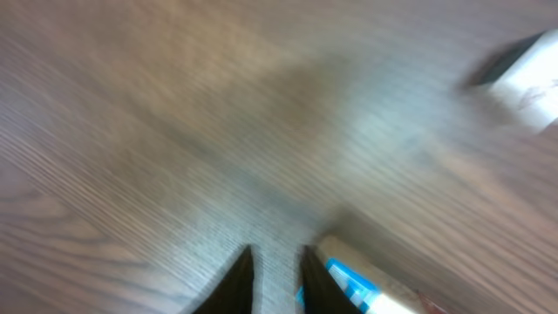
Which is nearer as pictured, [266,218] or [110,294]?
[266,218]

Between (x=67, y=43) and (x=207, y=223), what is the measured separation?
14.7 centimetres

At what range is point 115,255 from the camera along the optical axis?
0.19 meters

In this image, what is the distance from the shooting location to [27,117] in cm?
19.0

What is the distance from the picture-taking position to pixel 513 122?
5.83 inches

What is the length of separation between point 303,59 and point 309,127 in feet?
0.13

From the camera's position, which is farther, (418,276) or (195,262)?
(195,262)

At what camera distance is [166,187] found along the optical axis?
181 mm

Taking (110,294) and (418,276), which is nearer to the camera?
(418,276)

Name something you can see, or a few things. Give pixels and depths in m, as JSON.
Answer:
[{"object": "blurred blue-and-white block", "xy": [353, 279], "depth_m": 0.143}]

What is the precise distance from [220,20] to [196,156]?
8.2 centimetres

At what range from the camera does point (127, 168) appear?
184 mm

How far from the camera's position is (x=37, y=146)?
0.630 ft

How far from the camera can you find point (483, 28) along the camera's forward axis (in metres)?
0.14

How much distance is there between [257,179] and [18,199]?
175mm

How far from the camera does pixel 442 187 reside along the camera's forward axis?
0.16 m

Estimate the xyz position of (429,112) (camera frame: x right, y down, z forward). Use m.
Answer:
(0.083, -0.024, 0.153)

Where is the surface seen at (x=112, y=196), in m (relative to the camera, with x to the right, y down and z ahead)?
(-0.110, 0.027, 0.188)
